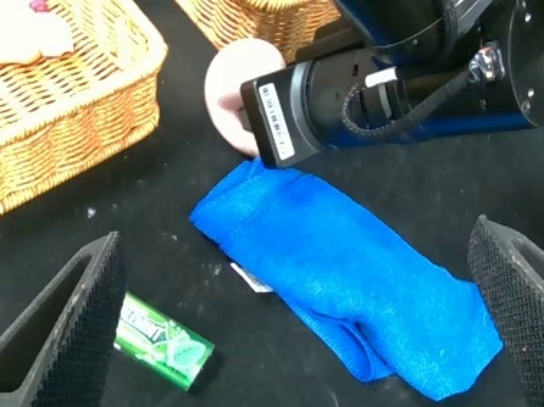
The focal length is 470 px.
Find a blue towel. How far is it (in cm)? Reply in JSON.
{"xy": [399, 317], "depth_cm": 26.6}
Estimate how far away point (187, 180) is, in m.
0.335
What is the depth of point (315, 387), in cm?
29.4
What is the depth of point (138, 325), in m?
0.268
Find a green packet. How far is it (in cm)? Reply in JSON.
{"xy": [156, 340], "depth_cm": 26.7}
